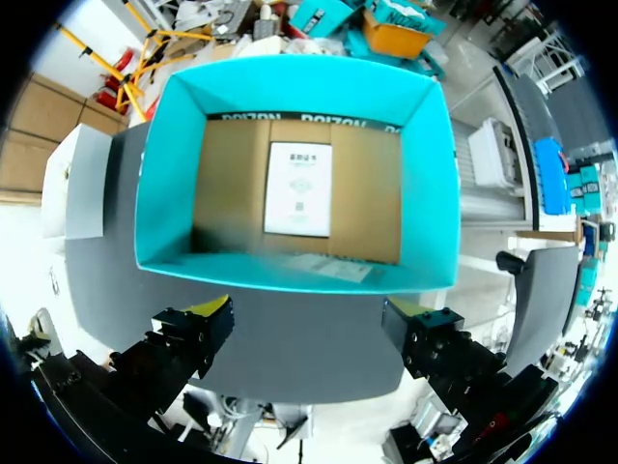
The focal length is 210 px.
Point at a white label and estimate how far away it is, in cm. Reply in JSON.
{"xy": [298, 188], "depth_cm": 34.5}
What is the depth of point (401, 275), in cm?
25.3
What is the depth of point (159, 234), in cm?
23.9
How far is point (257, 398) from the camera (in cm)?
34.8
